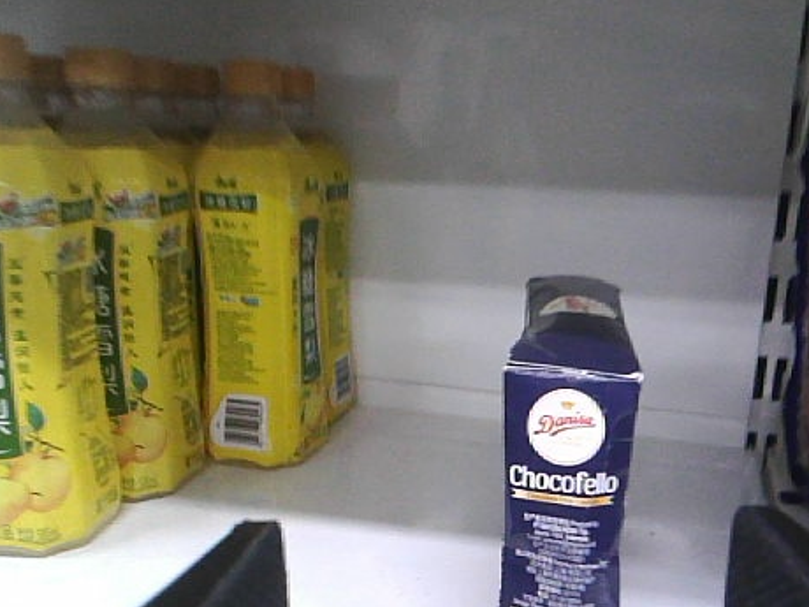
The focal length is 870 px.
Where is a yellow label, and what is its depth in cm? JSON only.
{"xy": [30, 467], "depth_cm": 36.7}
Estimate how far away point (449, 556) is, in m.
0.396
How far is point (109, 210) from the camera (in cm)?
39.7
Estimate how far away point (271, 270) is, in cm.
45.5
